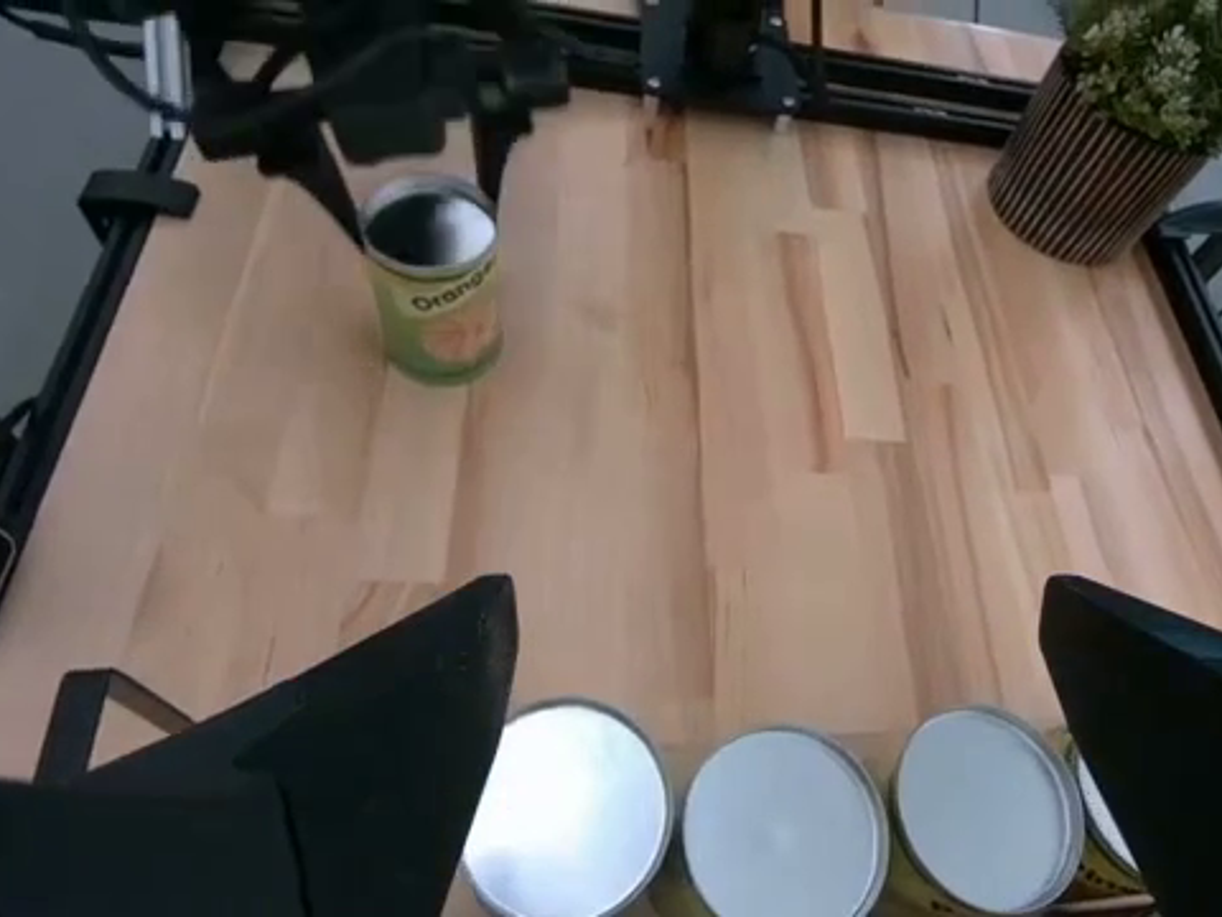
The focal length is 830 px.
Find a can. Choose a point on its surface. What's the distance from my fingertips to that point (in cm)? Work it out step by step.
Where the fingertips would meet: at (795, 603), depth: about 10.9 cm
Can: at (428, 230), depth: about 41.2 cm
Ahead = object depth - fingertip depth = 41.2 - 10.9 = 30.3 cm
Right of the fingertips: about -15.4 cm
Down from the fingertips: about -13.5 cm
Total distance = sqrt(ahead^2 + right^2 + down^2) = sqrt(30.3^2 + (-15.4)^2 + (-13.5)^2) = 36.6 cm
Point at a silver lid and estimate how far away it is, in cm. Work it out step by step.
Pixel: (785, 841)
Edge pixels: (683, 822), (884, 822)
Size in the image = 884 - 683 = 201 px
True size: about 6.7 cm
Depth = focal length * true size / size in the image = 830 * 6.7 / 201 = 27.7 cm
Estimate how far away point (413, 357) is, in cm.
46.5
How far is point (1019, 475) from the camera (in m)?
0.534
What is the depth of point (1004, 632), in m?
0.474
